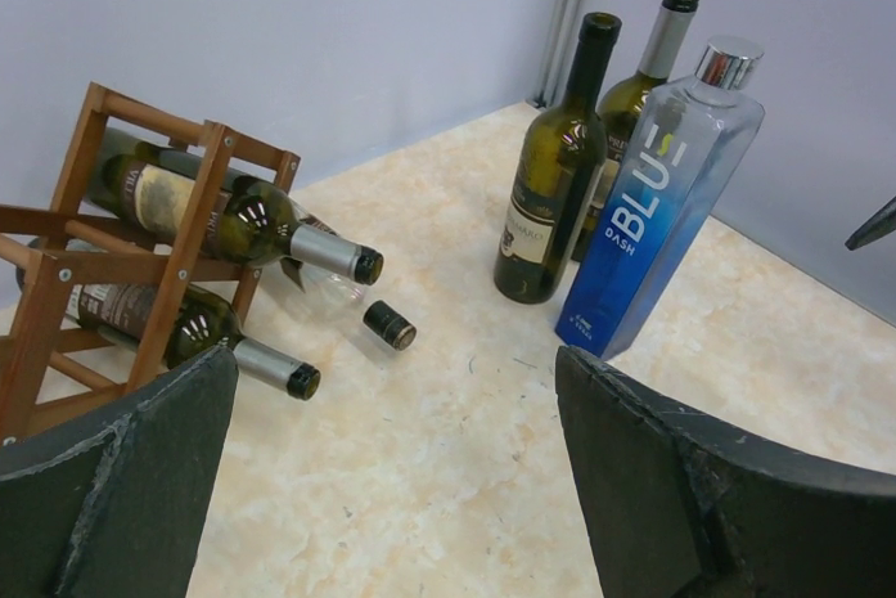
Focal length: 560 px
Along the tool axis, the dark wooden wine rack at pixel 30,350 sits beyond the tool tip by 9 centimeters.
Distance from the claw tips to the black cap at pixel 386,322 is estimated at 38 centimeters.
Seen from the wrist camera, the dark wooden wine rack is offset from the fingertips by 21 centimeters left.
